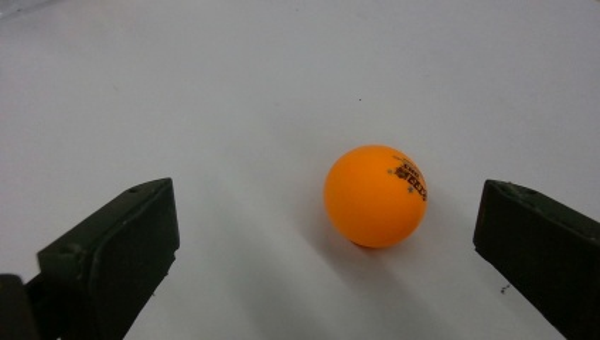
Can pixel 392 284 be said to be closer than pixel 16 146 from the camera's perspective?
Yes

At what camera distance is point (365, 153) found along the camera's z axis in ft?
0.37

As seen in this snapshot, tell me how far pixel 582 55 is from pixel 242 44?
0.21 m

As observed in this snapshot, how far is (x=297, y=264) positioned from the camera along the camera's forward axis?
0.413 ft

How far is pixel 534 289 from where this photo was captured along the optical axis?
0.07 metres

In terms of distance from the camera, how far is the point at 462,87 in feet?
0.58

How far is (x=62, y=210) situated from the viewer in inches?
5.31

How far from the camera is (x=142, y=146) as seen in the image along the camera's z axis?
0.499ft

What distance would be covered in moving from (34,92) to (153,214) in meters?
0.15

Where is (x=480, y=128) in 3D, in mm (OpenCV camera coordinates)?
(96, -22, 163)

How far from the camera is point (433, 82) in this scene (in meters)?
0.18

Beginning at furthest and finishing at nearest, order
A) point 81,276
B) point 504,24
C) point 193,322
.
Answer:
point 504,24
point 193,322
point 81,276

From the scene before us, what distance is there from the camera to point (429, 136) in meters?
0.16

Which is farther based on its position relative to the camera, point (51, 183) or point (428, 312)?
point (51, 183)

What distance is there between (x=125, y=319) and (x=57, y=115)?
0.15m

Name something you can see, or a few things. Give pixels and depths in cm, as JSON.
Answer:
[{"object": "ball", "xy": [375, 196], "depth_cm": 10.5}]

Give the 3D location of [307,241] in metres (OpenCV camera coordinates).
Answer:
(0.003, 0.031, 0.131)
